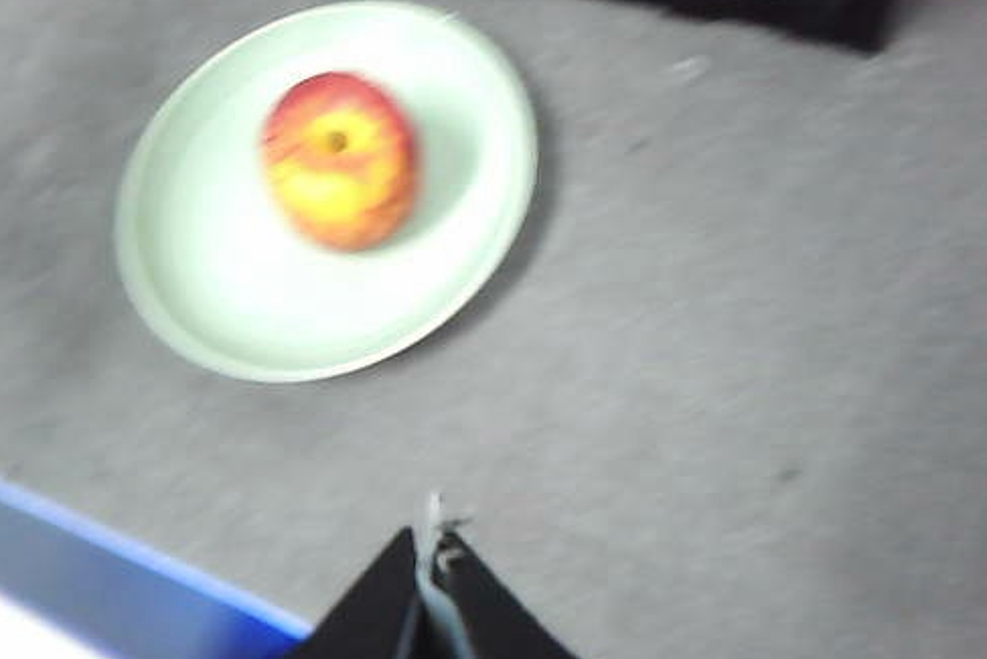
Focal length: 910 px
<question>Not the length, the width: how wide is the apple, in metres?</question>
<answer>0.067 meters or so.</answer>
